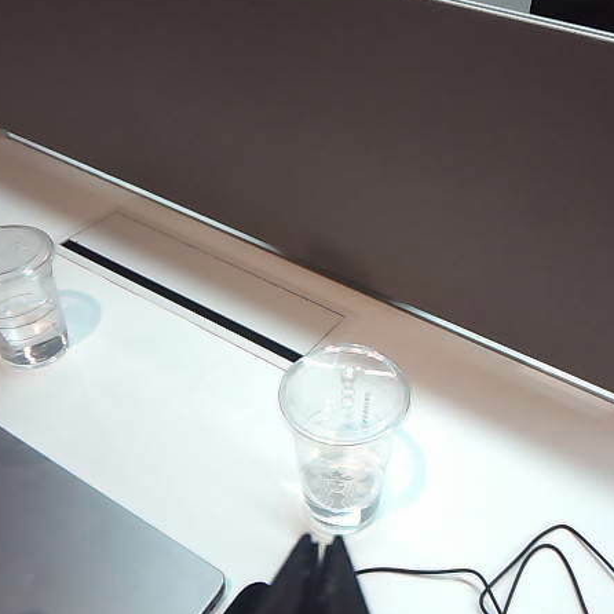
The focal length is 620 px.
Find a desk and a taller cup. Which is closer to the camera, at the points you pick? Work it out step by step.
Desk: at (185, 405), depth ≈ 62.6 cm
Taller cup: at (344, 437), depth ≈ 42.8 cm
Depths: 42.8 < 62.6
Answer: taller cup
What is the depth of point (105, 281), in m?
0.764
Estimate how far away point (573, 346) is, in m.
0.632
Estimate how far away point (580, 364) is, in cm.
64.0
